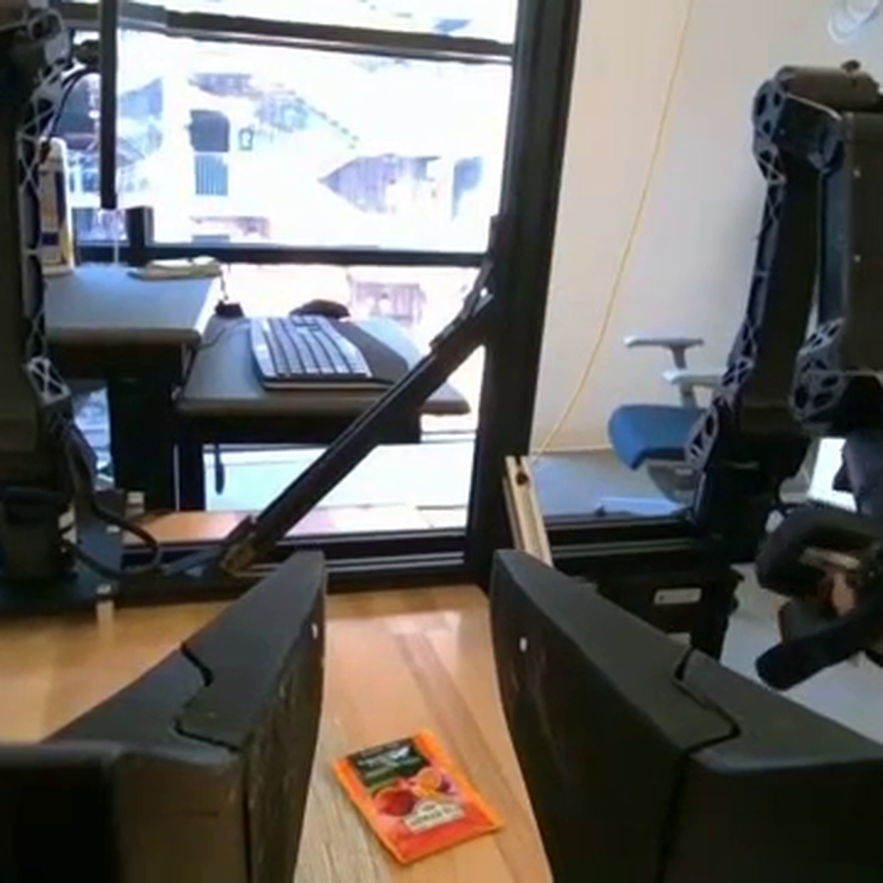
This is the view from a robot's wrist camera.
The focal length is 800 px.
**Question:** wrist camera vertical offset from the gripper axis to the orange sachet
I need it in centimeters. A rough figure will do.
**Answer:** down by 26

**Question:** How far should I advance the hand so its fingertips are level with the orange sachet, in centimeters? A rough figure will do. Leave out the unit.
**Answer:** 24

